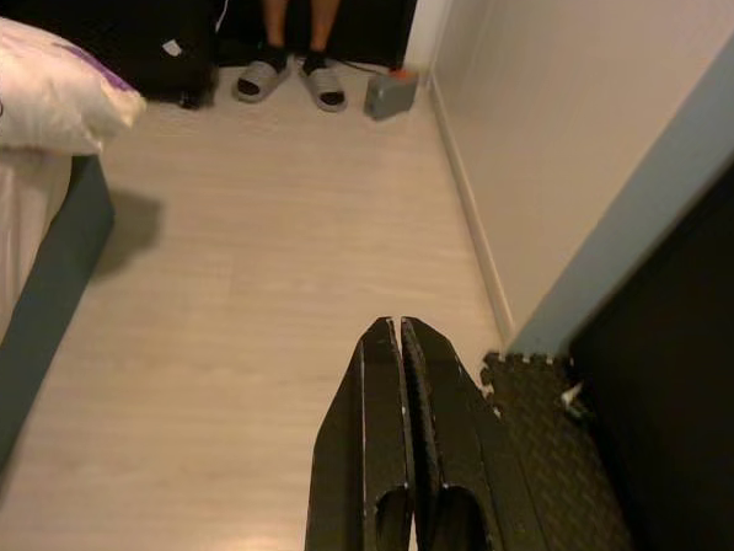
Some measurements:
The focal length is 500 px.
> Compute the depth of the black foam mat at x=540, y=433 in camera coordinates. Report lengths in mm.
899 millimeters
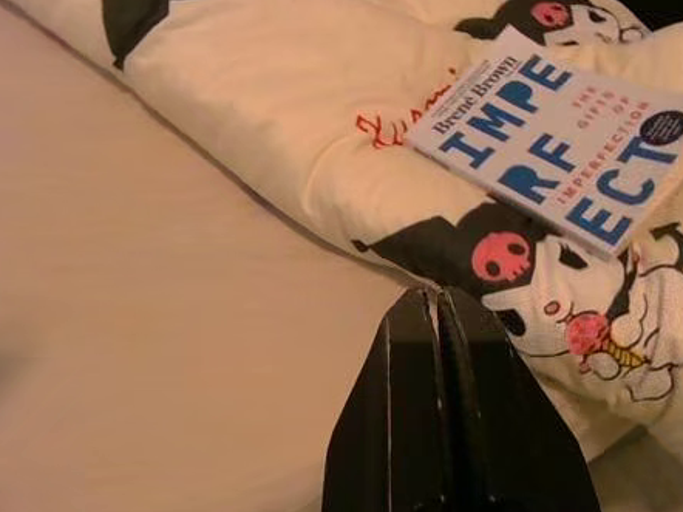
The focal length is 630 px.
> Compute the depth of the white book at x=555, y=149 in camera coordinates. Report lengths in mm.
450 millimeters
